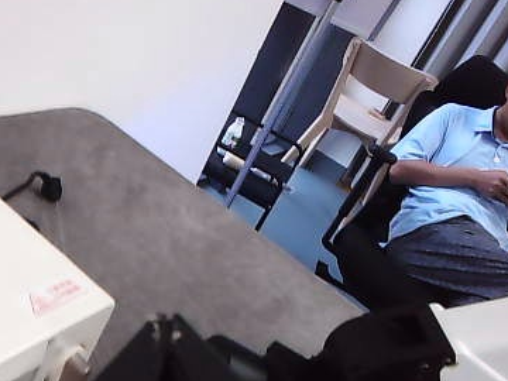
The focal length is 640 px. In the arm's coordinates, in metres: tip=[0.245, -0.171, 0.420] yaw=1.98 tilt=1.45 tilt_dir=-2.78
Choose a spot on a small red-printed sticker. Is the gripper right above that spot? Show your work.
Small red-printed sticker: at (47, 298)
Going straight down, the gripper lands: below the picture
Gap right in the picture ≈ -0.015 m
Gap up in the picture ≈ 0.253 m
Picture right, in the arm's axes = (cos(yaw), sin(yaw)) = (cos(1.98), sin(1.98)) = (-0.398, 0.917)
Picture up, in the arm's axes = (-sin(yaw), cos(yaw)) = (-0.917, -0.398)
Move = gap right · picture right + gap up · picture up = -0.015 · (-0.398, 0.917) + 0.253 · (-0.917, -0.398) = (-0.226, -0.114) m
Target = tip + move = (0.245, -0.171) + (-0.226, -0.114) = (0.019, -0.285) m
Distance to move = √((-0.226)² + (-0.114)²) = 0.253 m
Lined up (within 0.02 m)? 0.253 ≥ 0.02, so no
